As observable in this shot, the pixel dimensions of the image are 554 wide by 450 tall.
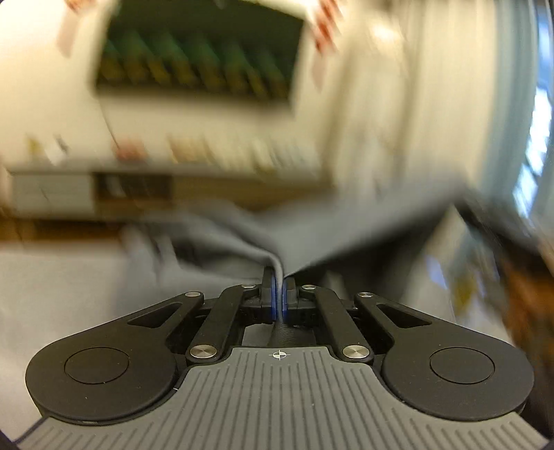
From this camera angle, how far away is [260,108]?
1879mm

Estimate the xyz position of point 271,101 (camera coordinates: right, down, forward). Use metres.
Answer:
(-0.089, -0.883, 1.810)

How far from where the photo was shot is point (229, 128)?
6.002 ft

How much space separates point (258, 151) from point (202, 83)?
26.13 inches

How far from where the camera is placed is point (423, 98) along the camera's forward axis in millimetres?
1752

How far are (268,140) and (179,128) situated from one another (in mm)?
730

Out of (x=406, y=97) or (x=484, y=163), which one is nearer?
(x=484, y=163)

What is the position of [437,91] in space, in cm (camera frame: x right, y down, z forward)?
(125.8, -103.6, 163.2)

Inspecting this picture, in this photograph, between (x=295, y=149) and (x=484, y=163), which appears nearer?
(x=484, y=163)

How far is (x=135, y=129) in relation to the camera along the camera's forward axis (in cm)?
149.9

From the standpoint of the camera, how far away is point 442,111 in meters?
1.653

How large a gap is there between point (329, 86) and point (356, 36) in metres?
0.547

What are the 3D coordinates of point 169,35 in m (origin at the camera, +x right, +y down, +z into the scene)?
(-0.728, -1.177, 1.227)

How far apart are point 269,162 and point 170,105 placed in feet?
2.802

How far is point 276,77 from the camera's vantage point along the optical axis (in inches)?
67.63

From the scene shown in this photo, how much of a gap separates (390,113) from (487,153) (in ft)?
2.915

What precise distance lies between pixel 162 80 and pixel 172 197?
2.564 ft

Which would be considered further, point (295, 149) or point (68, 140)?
point (295, 149)

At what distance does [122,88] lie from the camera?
1.265 m

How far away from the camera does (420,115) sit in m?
1.811

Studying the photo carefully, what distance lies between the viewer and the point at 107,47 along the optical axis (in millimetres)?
1068
